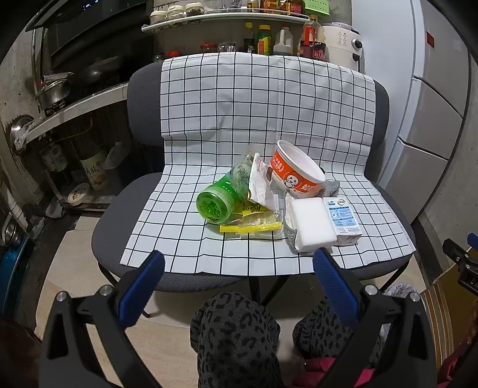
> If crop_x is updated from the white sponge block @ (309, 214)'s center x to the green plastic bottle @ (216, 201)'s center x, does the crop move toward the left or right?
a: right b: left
b
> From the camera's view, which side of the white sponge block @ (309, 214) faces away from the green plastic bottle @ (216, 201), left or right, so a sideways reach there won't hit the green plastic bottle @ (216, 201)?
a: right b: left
a
